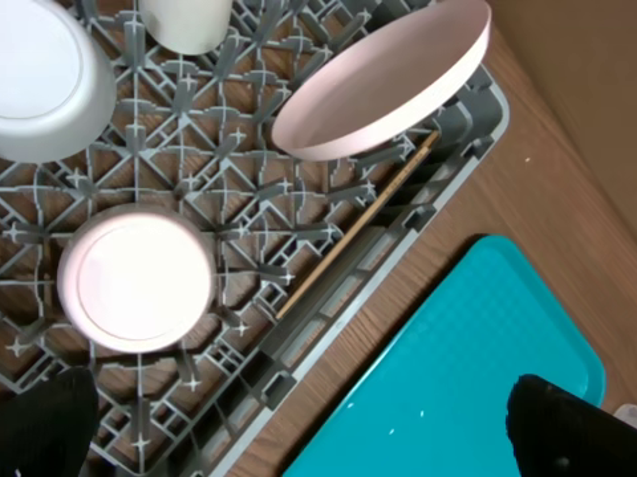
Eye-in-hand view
Q: In this picture, the thin wooden stick is left of the gripper or right?
A: right
Q: How far does the hand have to reach forward to get level with the thin wooden stick?
A: 373 mm
